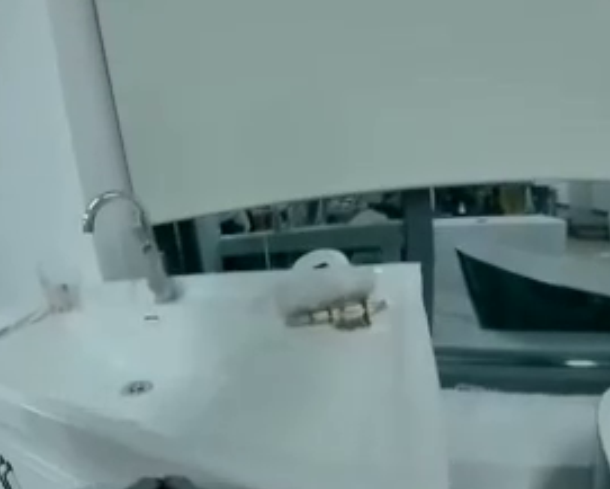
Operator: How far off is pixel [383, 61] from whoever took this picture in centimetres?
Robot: Approximately 75.0 centimeters.
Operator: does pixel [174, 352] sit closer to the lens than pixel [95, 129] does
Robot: Yes.
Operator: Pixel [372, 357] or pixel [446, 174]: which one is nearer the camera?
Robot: Pixel [372, 357].
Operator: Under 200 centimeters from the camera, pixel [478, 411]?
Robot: Yes.
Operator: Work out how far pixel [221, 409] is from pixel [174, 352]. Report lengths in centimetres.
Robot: Approximately 26.3 centimeters.
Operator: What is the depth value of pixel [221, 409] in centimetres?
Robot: Approximately 31.9 centimeters.
